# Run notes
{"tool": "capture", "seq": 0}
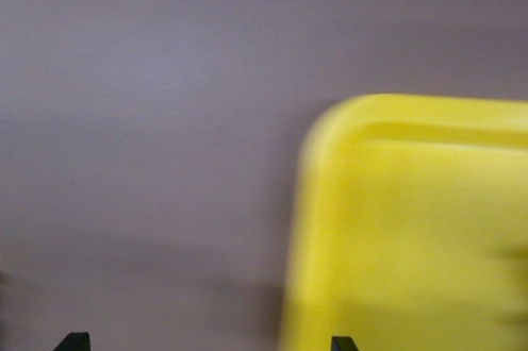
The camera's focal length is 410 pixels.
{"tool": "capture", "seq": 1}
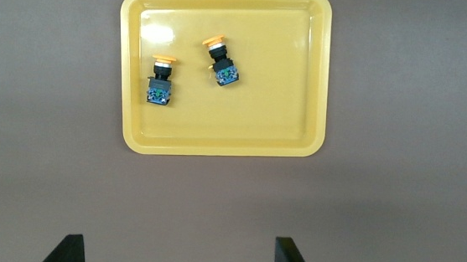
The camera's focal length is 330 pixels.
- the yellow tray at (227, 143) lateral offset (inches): right: 2.2
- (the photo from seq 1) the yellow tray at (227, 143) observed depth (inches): 22.1
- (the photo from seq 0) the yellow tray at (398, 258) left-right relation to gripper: right
